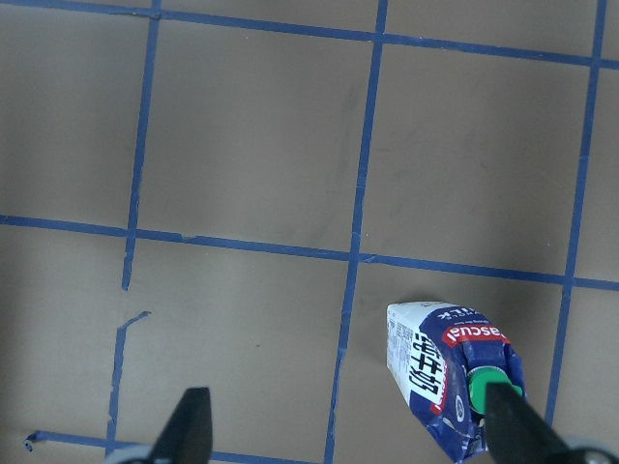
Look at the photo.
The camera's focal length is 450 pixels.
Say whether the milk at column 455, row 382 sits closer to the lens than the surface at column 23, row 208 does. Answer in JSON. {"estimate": true}
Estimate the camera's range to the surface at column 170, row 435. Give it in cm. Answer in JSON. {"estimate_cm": 11.5}
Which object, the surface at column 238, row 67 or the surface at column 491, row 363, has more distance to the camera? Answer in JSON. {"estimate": "surface at column 238, row 67"}
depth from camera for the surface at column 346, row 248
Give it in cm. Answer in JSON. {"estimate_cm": 49.3}
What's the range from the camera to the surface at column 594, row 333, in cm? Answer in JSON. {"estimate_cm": 49.5}
